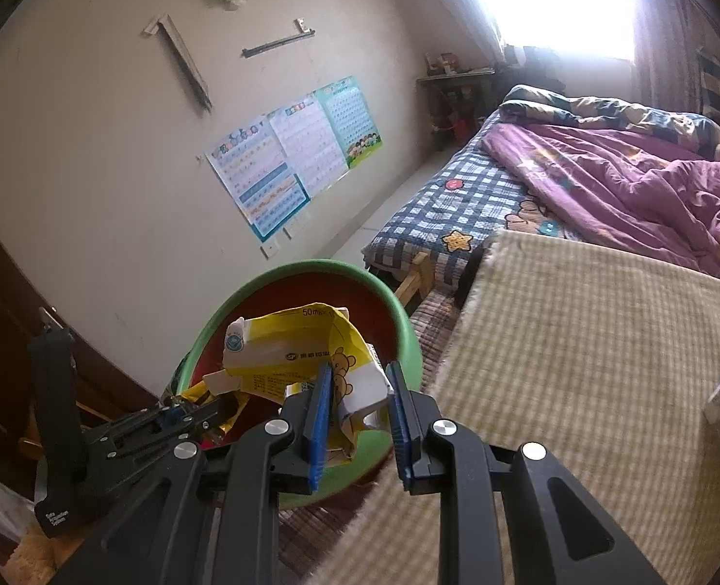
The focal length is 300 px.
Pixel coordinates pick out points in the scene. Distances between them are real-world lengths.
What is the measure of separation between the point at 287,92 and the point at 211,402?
1.672 meters

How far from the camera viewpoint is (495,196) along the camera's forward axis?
0.952 meters

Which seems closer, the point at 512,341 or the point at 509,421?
the point at 509,421

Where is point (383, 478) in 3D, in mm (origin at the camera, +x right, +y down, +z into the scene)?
(18, 138, 192)

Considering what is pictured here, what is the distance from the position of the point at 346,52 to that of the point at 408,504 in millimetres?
2216

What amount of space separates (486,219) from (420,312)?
15.06 inches

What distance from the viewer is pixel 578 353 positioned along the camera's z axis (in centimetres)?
20.2

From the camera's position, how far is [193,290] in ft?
4.195

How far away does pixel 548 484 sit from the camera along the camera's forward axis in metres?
0.050

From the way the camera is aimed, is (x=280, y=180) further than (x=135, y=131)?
Yes

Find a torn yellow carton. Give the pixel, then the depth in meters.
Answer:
(289, 355), 0.142 meters

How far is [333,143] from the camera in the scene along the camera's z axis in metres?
1.679

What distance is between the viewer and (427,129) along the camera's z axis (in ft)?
7.759

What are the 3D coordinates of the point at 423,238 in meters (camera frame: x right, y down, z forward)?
(0.194, -0.165, 0.887)

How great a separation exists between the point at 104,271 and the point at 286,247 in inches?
38.89

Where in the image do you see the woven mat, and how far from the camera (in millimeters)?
[600,340], 198 millimeters

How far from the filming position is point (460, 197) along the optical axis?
99.9 cm

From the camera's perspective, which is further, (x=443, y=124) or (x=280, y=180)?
(x=443, y=124)

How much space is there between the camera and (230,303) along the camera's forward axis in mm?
311
